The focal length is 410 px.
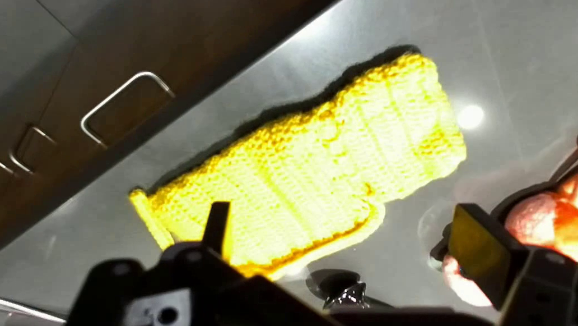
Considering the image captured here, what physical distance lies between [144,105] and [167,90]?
0.029 meters

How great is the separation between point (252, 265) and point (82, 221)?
17.6cm

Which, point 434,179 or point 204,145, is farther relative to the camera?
point 434,179

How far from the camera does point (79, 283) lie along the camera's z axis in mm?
404

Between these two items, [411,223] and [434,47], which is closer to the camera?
[434,47]

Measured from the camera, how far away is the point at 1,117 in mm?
1174

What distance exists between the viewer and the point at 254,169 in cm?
35.8

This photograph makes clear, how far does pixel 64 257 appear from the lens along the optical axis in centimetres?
38.2

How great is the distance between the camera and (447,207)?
1.539 ft

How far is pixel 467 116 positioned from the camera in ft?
1.323

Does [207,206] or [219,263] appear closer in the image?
[219,263]

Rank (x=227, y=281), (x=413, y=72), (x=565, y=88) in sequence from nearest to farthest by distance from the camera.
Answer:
(x=227, y=281) < (x=413, y=72) < (x=565, y=88)

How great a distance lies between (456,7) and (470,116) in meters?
0.111

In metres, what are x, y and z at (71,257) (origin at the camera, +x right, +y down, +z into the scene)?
(-0.209, 0.091, 0.384)

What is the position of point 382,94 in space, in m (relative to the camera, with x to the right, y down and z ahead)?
(0.077, -0.056, 0.345)

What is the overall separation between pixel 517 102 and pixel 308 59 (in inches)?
8.63

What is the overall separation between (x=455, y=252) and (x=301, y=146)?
0.201 metres

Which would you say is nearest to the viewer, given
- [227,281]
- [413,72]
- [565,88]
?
[227,281]

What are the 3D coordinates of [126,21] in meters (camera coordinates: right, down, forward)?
(-0.442, -0.386, 1.109)

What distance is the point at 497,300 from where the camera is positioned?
13.4 centimetres

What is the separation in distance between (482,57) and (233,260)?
0.304 metres

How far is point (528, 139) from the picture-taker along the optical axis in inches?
17.30

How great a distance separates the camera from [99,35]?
43.93 inches
